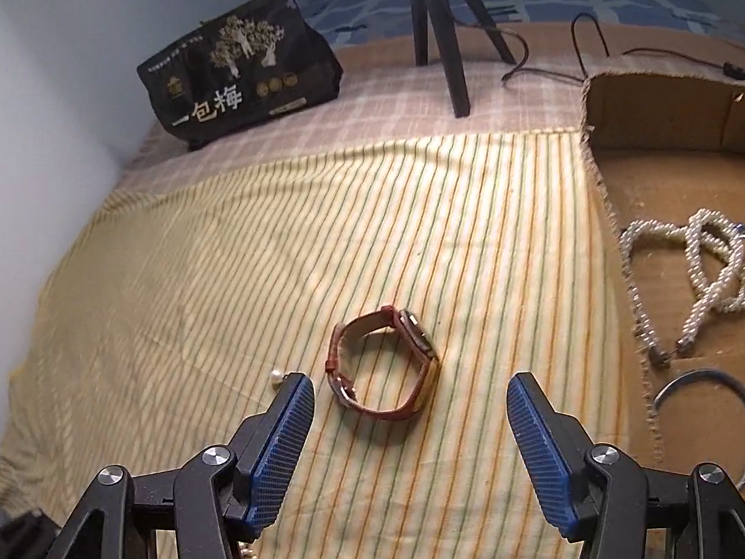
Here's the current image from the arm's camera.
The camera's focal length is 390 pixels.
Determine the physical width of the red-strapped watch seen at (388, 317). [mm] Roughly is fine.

55

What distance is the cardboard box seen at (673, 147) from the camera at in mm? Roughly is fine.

225

